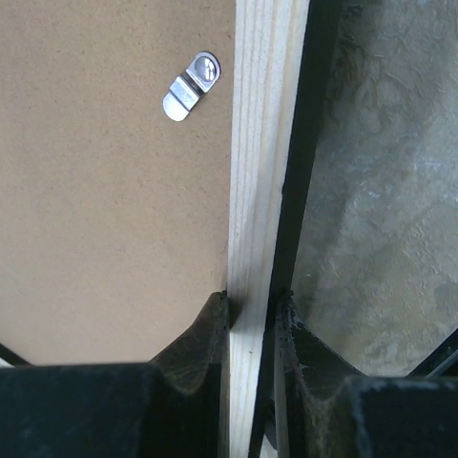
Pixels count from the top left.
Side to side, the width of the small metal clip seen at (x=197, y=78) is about 11 millimeters.
